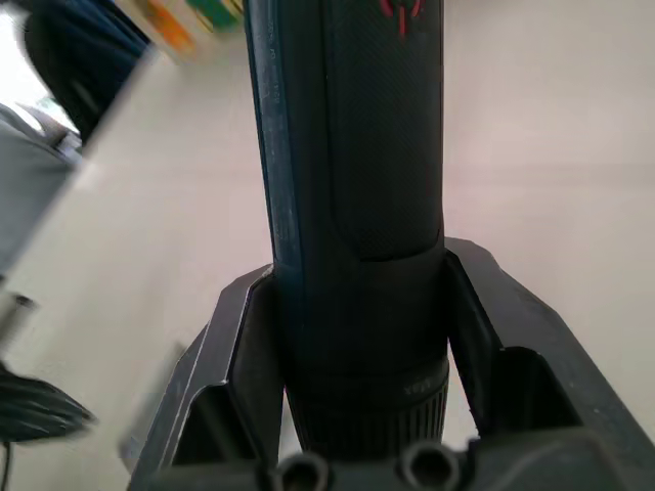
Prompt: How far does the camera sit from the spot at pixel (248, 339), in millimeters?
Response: 66 mm or so.

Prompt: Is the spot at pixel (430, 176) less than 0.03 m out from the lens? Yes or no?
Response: no

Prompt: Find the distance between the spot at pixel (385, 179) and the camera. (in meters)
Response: About 0.066 m from the camera.

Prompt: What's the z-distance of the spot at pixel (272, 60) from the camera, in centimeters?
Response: Depth: 6.3 cm.

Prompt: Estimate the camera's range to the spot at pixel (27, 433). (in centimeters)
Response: It's about 19.4 cm away.

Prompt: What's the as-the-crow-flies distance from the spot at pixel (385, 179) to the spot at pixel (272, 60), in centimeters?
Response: Around 2.6 cm, point to point.

